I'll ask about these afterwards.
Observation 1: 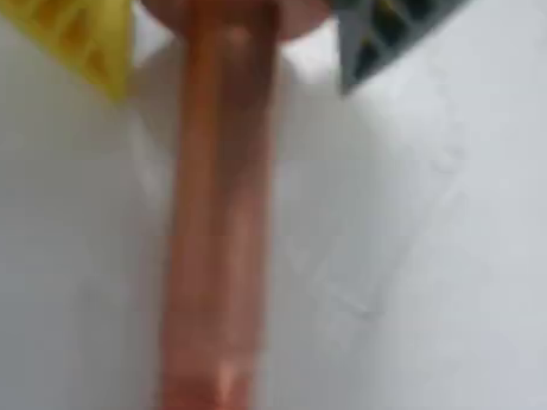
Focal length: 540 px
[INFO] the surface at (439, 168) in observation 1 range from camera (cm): 11.5
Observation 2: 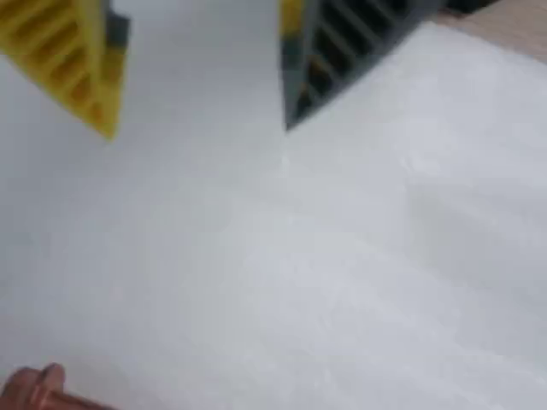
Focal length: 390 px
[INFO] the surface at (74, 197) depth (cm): 22.2
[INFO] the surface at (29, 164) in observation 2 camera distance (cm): 21.4
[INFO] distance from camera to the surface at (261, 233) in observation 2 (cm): 23.2
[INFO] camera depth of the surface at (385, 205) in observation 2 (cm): 22.6
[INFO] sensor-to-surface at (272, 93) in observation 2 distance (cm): 20.1
